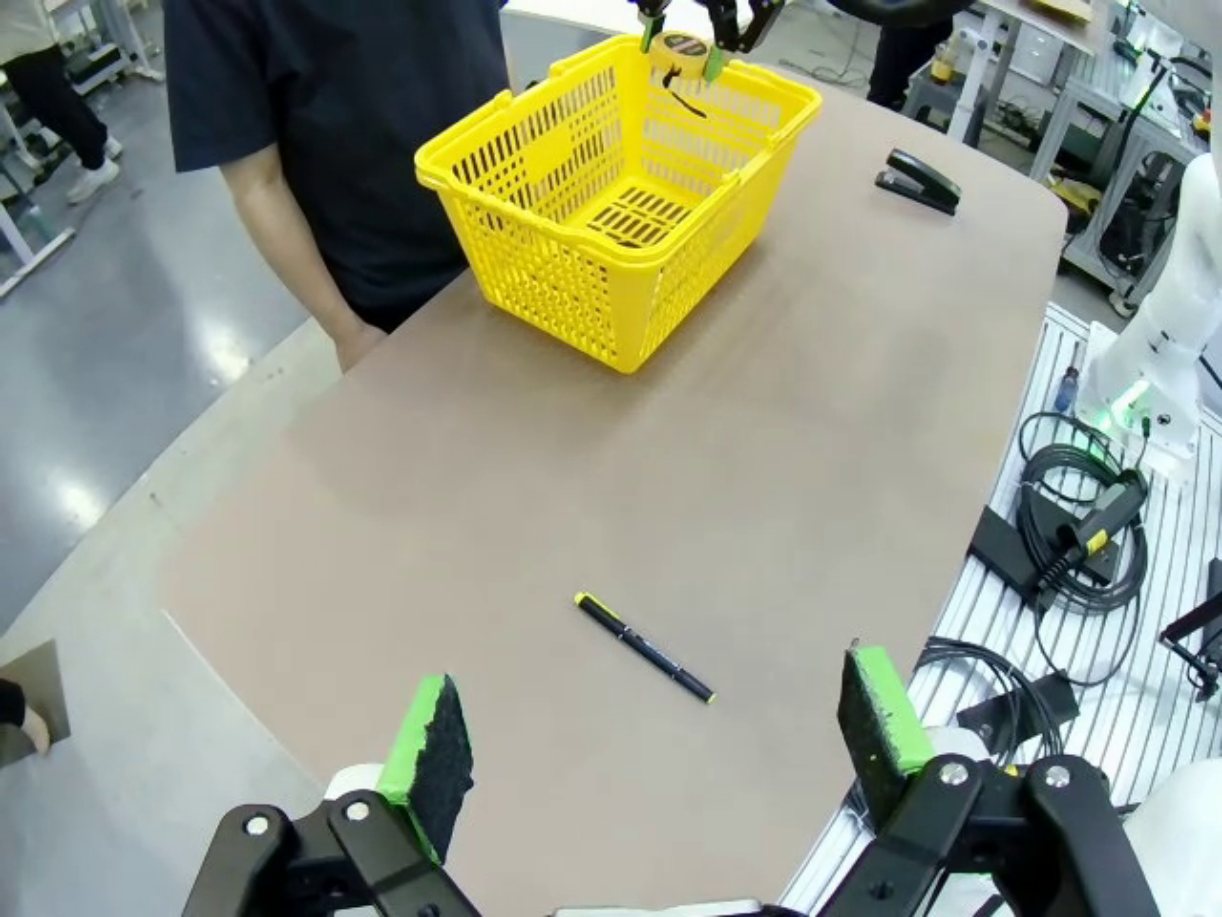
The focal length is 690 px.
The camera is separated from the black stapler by 32.0 inches.
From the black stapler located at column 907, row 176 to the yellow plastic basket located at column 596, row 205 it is 16.6 inches.
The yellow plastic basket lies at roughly 31.2 inches from the camera.
